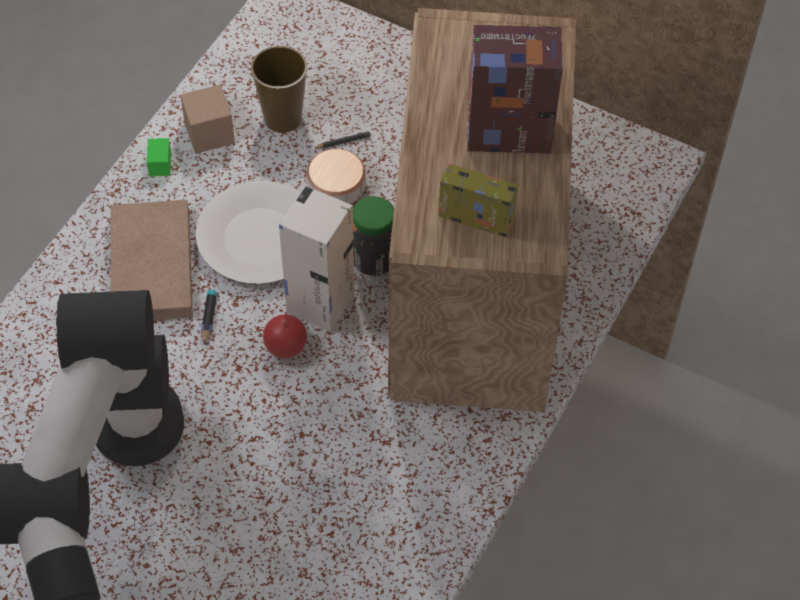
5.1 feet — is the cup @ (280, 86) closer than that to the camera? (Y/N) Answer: N
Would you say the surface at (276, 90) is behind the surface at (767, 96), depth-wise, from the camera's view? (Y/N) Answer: N
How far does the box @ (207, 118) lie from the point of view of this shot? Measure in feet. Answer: 7.8 feet
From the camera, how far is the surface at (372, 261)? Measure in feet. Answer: 7.5 feet
